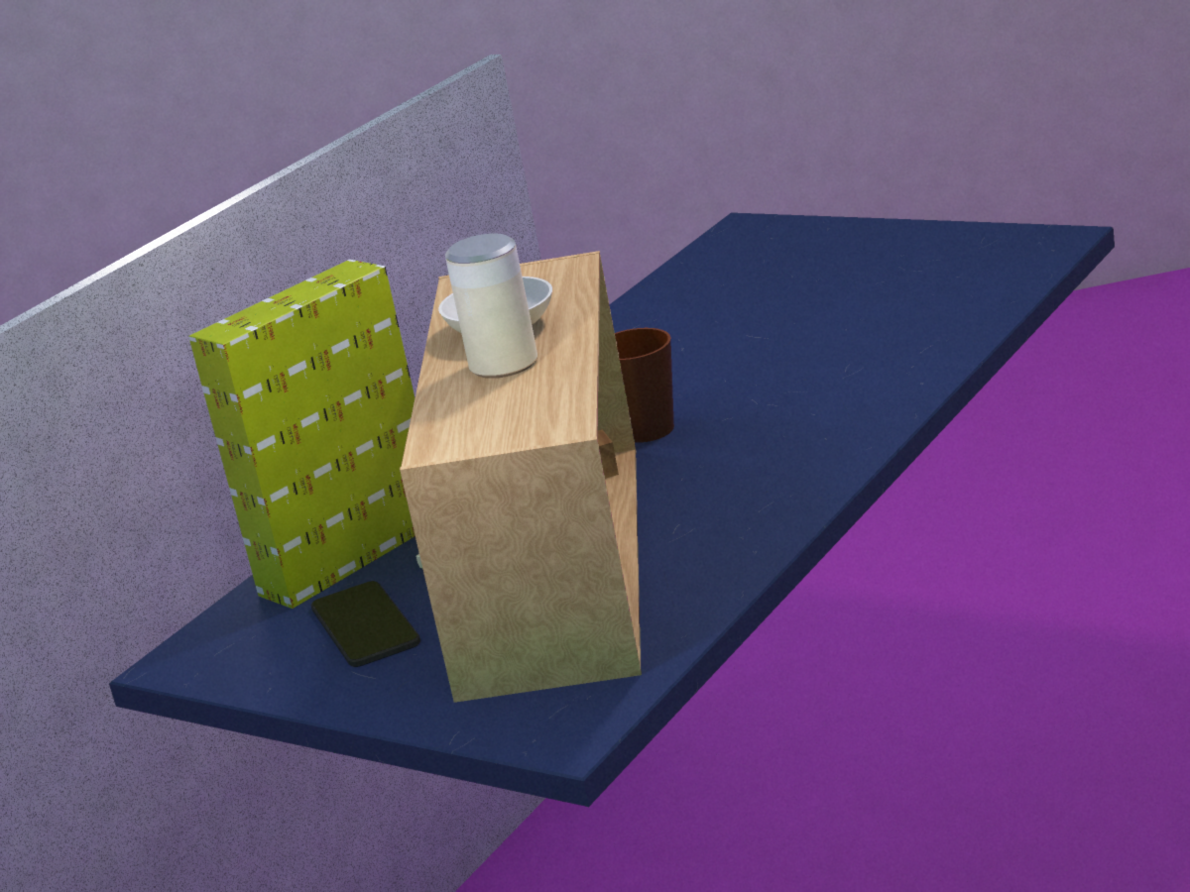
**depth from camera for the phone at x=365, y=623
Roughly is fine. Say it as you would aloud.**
Two hundred sixteen centimetres.

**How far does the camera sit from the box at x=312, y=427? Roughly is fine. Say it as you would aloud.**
Two hundred twenty-one centimetres.

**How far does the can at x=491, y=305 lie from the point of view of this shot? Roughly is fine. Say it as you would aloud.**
Two hundred three centimetres.

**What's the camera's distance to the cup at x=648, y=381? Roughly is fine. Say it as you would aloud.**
Two hundred forty-one centimetres.

